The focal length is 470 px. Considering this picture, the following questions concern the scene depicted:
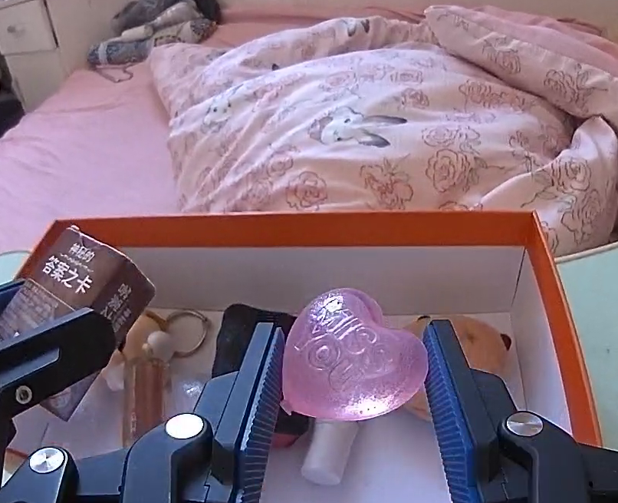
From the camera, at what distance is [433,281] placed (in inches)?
8.44

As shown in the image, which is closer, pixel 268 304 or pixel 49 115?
pixel 268 304

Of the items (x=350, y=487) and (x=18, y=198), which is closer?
(x=350, y=487)

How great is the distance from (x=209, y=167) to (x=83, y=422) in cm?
34.3

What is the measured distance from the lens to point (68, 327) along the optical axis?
12.0 cm

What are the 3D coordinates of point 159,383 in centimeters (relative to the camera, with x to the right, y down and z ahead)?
(-6.7, 5.9, 19.7)

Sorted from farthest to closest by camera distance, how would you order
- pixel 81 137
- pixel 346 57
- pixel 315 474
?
pixel 81 137
pixel 346 57
pixel 315 474

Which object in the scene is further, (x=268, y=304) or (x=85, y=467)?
(x=268, y=304)

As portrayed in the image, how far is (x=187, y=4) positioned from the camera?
1218 millimetres

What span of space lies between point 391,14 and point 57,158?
864mm

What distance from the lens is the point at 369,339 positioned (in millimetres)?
114

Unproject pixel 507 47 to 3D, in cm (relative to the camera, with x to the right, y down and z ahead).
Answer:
(18.0, -18.6, 37.5)

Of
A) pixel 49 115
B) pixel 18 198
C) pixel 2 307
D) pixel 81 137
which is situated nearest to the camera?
pixel 2 307

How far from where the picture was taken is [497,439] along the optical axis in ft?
0.243

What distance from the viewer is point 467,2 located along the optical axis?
100.1 centimetres

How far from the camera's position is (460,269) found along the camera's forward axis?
209 mm

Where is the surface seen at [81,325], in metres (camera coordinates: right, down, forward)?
(-0.065, 0.022, 0.123)

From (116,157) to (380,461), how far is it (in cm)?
82.6

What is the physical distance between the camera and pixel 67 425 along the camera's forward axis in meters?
0.208

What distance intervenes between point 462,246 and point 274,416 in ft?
0.433

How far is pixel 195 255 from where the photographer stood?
9.02 inches

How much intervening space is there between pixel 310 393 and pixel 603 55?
383 millimetres

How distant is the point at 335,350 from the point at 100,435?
0.512 ft
